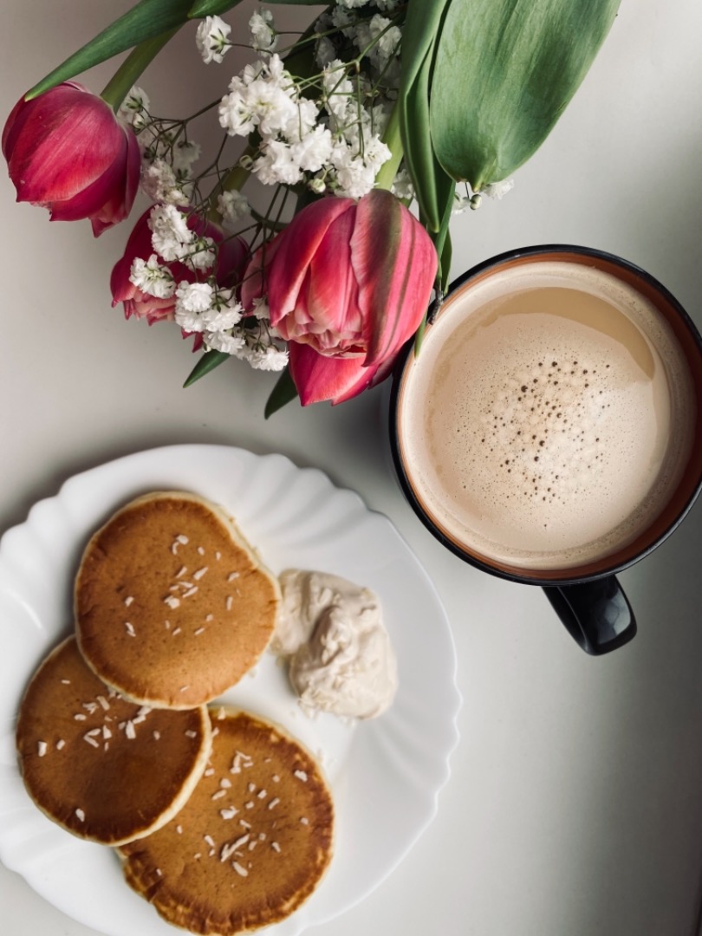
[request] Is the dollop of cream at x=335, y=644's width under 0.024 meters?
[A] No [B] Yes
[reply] A
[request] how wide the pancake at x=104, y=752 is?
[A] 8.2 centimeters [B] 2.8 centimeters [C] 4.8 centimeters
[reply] A
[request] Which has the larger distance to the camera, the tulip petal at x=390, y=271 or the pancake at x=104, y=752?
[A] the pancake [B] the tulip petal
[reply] A
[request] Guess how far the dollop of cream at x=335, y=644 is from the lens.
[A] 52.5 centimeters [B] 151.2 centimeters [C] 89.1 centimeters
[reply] A
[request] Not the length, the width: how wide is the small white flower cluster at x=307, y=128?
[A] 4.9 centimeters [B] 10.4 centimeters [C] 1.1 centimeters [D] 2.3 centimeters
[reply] A
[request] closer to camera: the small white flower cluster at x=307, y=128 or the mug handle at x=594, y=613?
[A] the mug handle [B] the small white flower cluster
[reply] B
